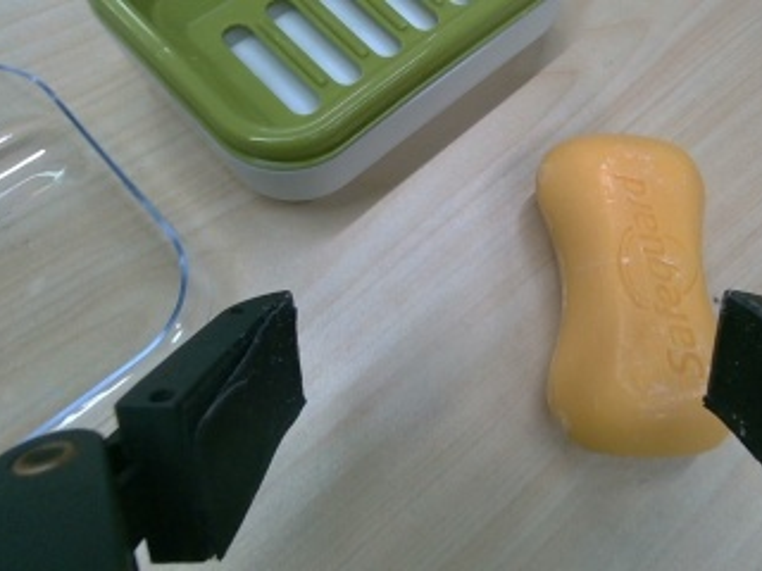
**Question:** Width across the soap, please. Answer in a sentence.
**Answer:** It's about 1.5 inches across.

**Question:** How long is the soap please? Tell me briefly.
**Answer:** Looks like 3.5 inches.

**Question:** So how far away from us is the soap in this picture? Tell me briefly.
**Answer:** Roughly 5.2 inches.

